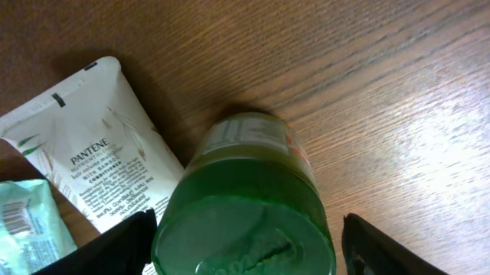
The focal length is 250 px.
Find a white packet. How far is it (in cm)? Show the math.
Position in the image: (82, 133)
Opposite edges: (54, 184), (153, 125)
Apparent size = sqrt((153 - 54)**2 + (184 - 125)**2) = 115 px
Physical size ~ 6.3 cm
Distance = focal length * physical size / apparent size = 250 * 6.3 / 115 = 13.7 cm
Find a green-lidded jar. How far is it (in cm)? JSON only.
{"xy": [242, 226], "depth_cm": 7.8}
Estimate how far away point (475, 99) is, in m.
0.139
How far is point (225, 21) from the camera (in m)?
0.133
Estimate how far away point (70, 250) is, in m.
0.197
